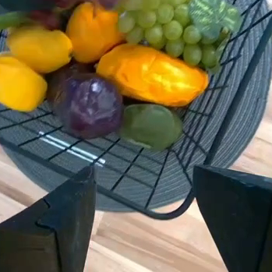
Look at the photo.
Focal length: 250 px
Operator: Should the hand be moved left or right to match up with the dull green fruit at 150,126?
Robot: right
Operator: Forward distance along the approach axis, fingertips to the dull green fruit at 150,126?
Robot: 15.1 cm
